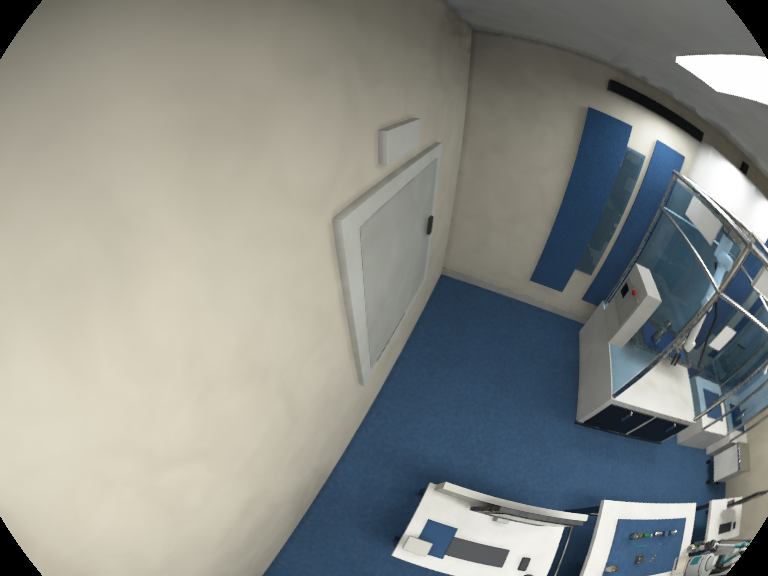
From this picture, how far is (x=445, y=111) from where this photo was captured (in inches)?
73.61

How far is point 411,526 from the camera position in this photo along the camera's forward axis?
1373mm

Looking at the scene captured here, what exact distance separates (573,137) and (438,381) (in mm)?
3200

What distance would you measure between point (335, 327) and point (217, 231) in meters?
0.888

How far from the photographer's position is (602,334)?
2.603m

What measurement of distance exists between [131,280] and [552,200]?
141.83 inches

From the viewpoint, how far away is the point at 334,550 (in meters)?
1.632

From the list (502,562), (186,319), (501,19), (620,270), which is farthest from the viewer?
(620,270)

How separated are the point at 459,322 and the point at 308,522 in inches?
120.63

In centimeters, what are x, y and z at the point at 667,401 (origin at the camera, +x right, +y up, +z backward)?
(337.3, -135.0, -169.7)

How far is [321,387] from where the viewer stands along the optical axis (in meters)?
1.436

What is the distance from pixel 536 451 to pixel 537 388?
0.817m

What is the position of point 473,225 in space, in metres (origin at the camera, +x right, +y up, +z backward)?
(1.223, 0.854, -3.477)

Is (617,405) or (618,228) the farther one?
(618,228)

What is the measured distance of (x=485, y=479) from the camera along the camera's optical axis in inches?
83.61

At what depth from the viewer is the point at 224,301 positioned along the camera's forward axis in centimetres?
65.8

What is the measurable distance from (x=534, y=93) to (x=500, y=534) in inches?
157.60

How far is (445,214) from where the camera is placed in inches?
122.26

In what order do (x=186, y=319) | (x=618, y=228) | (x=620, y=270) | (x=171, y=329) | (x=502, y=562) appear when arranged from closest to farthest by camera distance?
(x=171, y=329), (x=186, y=319), (x=502, y=562), (x=618, y=228), (x=620, y=270)

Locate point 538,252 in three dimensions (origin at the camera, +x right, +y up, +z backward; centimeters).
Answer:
(210.2, 48.3, -323.1)

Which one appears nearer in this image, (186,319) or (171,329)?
(171,329)

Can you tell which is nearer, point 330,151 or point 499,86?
point 330,151

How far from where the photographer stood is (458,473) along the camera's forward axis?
2201mm
